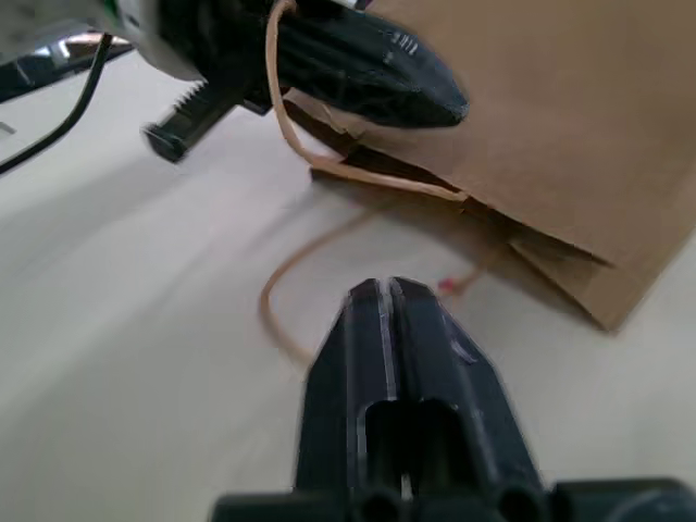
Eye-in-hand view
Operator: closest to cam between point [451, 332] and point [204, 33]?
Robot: point [451, 332]
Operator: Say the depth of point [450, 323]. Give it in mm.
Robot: 77mm
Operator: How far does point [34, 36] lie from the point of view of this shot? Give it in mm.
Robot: 180mm
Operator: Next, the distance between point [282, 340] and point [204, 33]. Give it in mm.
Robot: 127mm
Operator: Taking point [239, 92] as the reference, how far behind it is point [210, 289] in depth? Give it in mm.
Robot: 52mm
